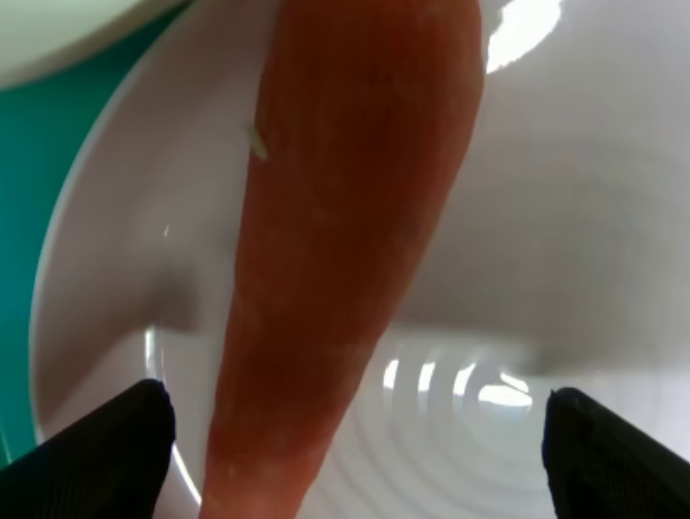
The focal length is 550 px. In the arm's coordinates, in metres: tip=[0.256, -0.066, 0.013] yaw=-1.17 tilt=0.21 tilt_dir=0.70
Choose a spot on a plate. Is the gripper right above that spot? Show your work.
Plate: at (658, 268)
Spot straight below the gripper: (354, 410)
Offset right in the picture ≈ 0.055 m
Offset up in the picture ≈ 0.023 m
Picture right, in the arm's axes = (cos(yaw), sin(yaw)) = (cos(-1.17), sin(-1.17)) = (0.390, -0.921)
Picture up, in the arm's axes = (-sin(yaw), cos(yaw)) = (0.921, 0.390)
Move = offset right * picture right + offset up * picture up = 0.055 * (0.390, -0.921) + 0.023 * (0.921, 0.390) = (0.043, -0.042) m
Target = tip + move = (0.256, -0.066) + (0.043, -0.042) = (0.299, -0.108) m
Distance to move = sqrt(0.043^2 + (-0.042)^2) = 0.060 m
Lined up (within 0.02 m)? 0.060 >= 0.02, so no
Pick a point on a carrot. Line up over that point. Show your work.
Carrot: at (371, 74)
Spot straight below the gripper: (354, 410)
Offset right in the picture ≈ 0.002 m
Offset up in the picture ≈ 0.057 m
Picture right, in the arm's axes = (cos(yaw), sin(yaw)) = (cos(-1.17), sin(-1.17)) = (0.390, -0.921)
Picture up, in the arm's axes = (-sin(yaw), cos(yaw)) = (0.921, 0.390)
Move = offset right * picture right + offset up * picture up = 0.002 * (0.390, -0.921) + 0.057 * (0.921, 0.390) = (0.053, 0.020) m
Target = tip + move = (0.256, -0.066) + (0.053, 0.020) = (0.309, -0.046) m
Distance to move = sqrt(0.053^2 + 0.020^2) = 0.057 m
Lined up to begin with (within 0.02 m)? 0.057 >= 0.02, so no
